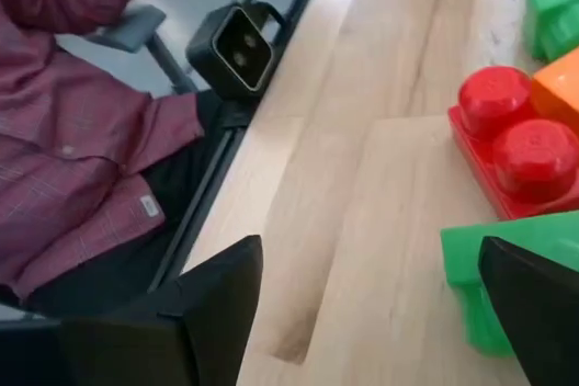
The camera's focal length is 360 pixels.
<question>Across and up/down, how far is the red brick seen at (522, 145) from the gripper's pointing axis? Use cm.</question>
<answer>Right: 4.8 centimetres, then up: 2.9 centimetres.</answer>
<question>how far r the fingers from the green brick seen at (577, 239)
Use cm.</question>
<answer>~5.9 centimetres.</answer>
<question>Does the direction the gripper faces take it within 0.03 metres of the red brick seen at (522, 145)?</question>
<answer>Nope.</answer>
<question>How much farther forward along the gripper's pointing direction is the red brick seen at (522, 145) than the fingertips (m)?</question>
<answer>~0.018 metres.</answer>
